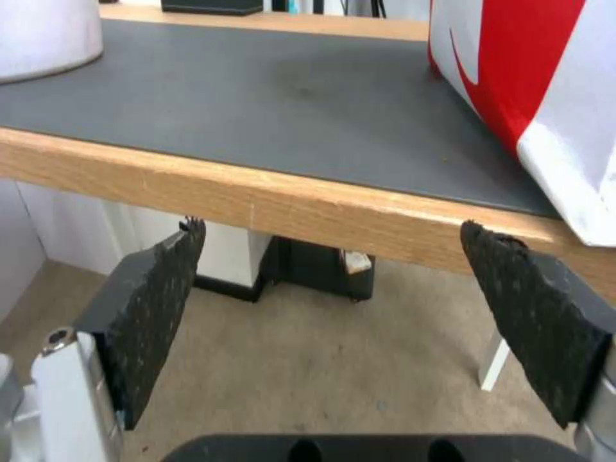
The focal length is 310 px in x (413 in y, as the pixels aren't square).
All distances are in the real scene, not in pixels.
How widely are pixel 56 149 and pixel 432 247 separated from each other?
0.864 feet

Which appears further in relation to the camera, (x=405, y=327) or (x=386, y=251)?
(x=405, y=327)

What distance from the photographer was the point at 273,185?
192 millimetres

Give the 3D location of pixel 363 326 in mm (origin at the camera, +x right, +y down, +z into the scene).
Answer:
(200, 255, 1138)

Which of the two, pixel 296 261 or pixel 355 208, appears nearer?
pixel 355 208

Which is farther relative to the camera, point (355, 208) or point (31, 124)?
point (31, 124)

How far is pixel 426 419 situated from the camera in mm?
914

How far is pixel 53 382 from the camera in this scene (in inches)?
2.53

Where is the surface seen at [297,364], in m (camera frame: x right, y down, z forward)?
(-0.037, 0.326, 1.029)

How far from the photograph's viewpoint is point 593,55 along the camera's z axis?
4.96 inches

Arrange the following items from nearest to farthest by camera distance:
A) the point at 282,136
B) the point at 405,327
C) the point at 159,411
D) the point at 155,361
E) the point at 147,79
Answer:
1. the point at 155,361
2. the point at 282,136
3. the point at 147,79
4. the point at 159,411
5. the point at 405,327

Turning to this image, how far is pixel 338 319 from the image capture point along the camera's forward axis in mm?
1158

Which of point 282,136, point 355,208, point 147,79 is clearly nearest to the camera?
point 355,208

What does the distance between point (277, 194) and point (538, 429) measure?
1099 millimetres

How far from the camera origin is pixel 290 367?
102.1cm

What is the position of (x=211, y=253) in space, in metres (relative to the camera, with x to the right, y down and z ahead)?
(-0.374, 0.058, 1.201)

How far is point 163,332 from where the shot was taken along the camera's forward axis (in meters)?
0.09

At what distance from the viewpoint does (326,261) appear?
1271 mm

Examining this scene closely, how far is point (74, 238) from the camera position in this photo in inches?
49.51

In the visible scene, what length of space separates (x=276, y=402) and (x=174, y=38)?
0.78m

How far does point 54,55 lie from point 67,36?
0.02 meters

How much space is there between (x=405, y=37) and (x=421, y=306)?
0.85m

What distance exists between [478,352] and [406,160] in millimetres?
1078
